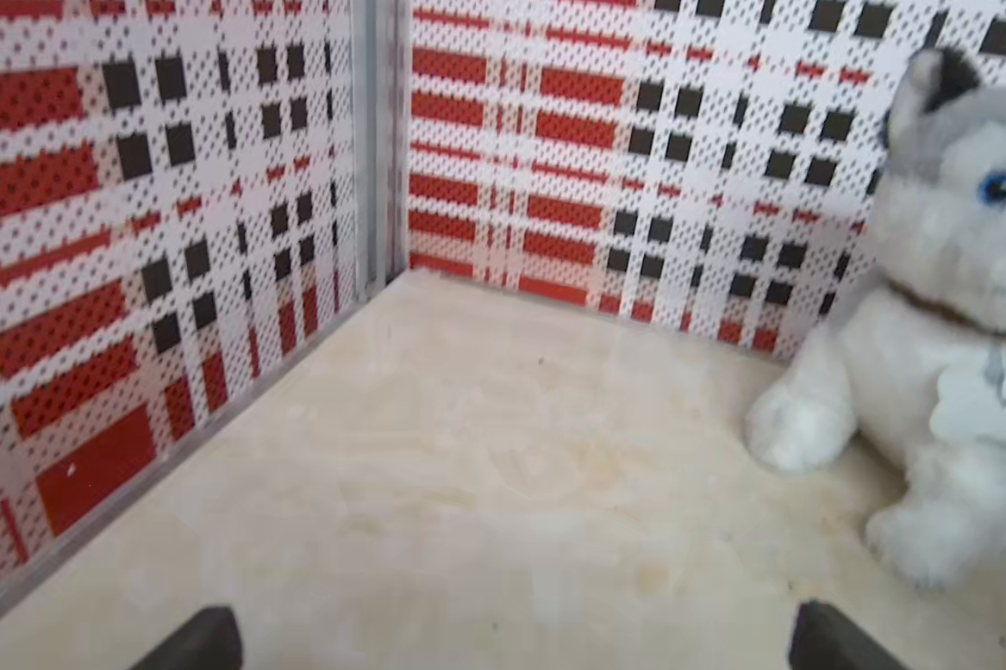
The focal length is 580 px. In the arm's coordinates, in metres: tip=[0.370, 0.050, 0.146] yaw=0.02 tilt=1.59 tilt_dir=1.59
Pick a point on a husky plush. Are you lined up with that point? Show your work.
Husky plush: at (973, 316)
Spot straight below the gripper: below the picture
Offset right in the picture: about 0.210 m
Offset up in the picture: about 0.169 m
Picture right, in the arm's axes = (cos(yaw), sin(yaw)) = (cos(0.02), sin(0.02)) = (1.000, 0.020)
Picture up, in the arm's axes = (-sin(yaw), cos(yaw)) = (-0.020, 1.000)
Move = offset right * picture right + offset up * picture up = 0.210 * (1.000, 0.020) + 0.169 * (-0.020, 1.000) = (0.207, 0.173) m
New position = tip + move = (0.370, 0.050) + (0.207, 0.173) = (0.577, 0.223) m
Length of the move = sqrt(0.207^2 + 0.173^2) = 0.270 m
Lined up (within 0.02 m)? 0.270 >= 0.02, so no
